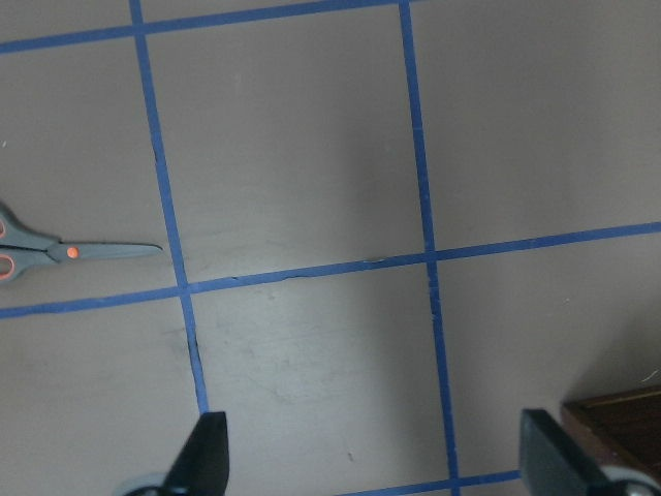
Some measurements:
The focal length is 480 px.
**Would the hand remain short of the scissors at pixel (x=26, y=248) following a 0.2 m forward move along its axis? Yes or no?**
Yes.

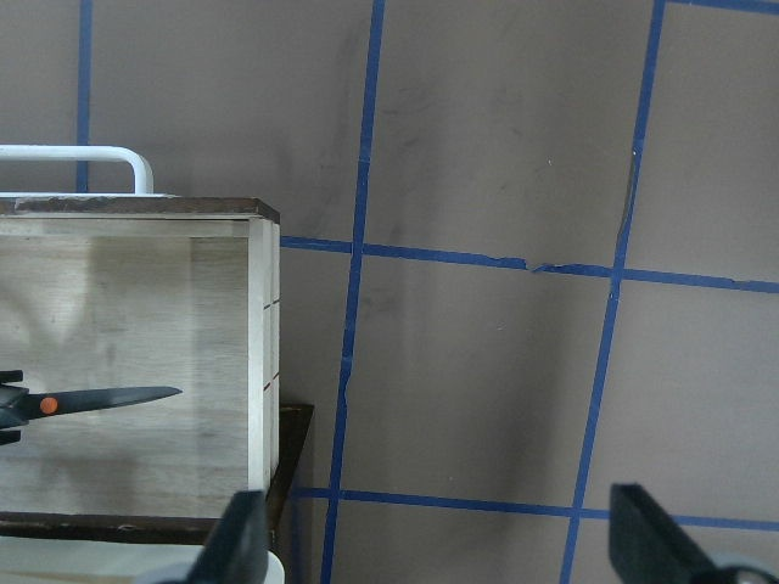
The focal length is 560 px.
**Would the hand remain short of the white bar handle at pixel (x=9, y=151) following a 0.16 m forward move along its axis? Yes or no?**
Yes.

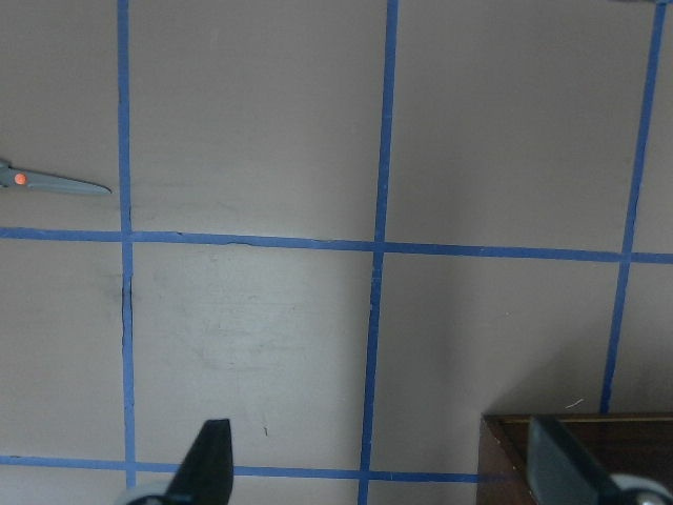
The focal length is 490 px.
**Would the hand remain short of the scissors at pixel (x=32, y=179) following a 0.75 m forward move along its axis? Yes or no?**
No.

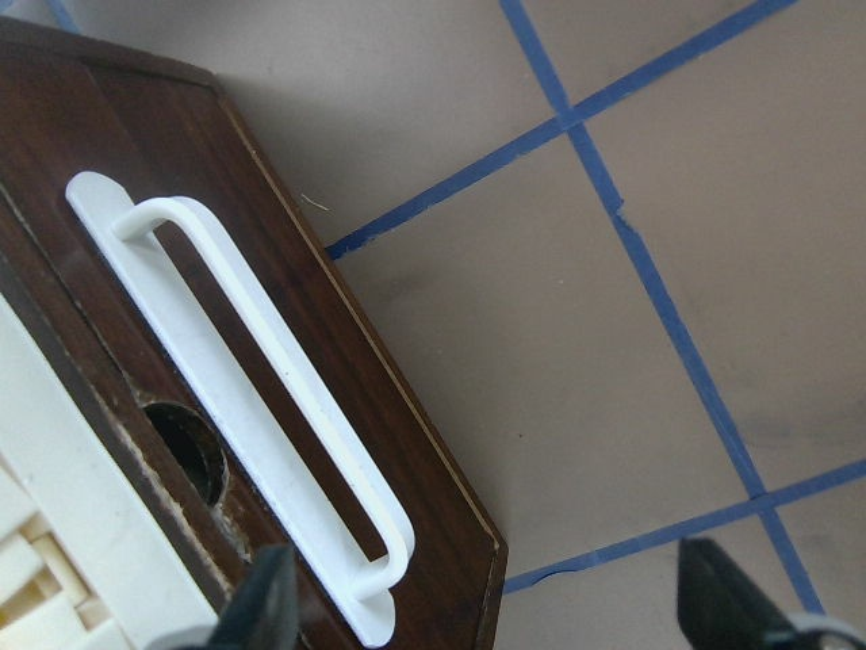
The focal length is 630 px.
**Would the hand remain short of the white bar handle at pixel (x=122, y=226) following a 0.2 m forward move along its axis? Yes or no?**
No.

